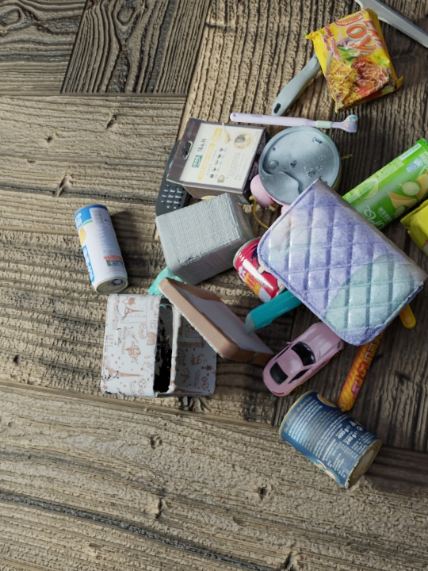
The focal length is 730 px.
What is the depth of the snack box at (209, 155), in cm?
108.9
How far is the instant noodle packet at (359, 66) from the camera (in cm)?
105.2
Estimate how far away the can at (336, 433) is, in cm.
91.5
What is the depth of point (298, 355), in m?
0.960
